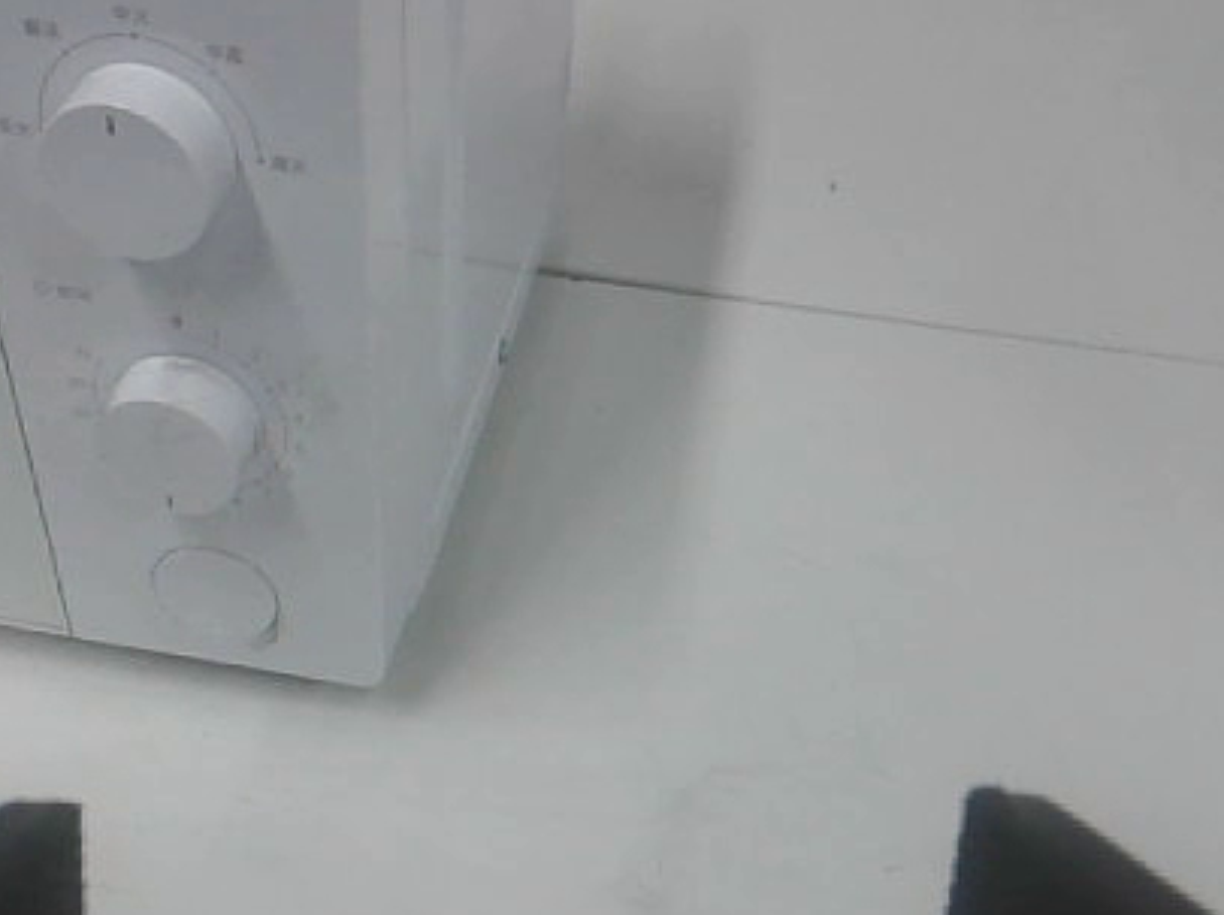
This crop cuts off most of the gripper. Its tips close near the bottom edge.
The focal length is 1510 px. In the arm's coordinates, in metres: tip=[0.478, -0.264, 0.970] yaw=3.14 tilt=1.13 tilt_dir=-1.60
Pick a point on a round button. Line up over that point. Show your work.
Round button: at (216, 596)
Going straight down, the gripper lands: below the image
Error right in the image ~ -0.065 m
Error up in the image ~ 0.207 m
Image right, in the arm's axes = (cos(yaw), sin(yaw)) = (cos(3.14), sin(3.14)) = (-1.000, 0.002)
Image up, in the arm's axes = (-sin(yaw), cos(yaw)) = (-0.002, -1.000)
Move = error right * image right + error up * image up = -0.065 * (-1.000, 0.002) + 0.207 * (-0.002, -1.000) = (0.065, -0.207) m
New position = tip + move = (0.478, -0.264) + (0.065, -0.207) = (0.543, -0.471) m
Length of the move = sqrt(0.065**2 + (-0.207)**2) = 0.217 m
Lined up to begin with (within 0.02 m)? 0.217 >= 0.02, so no
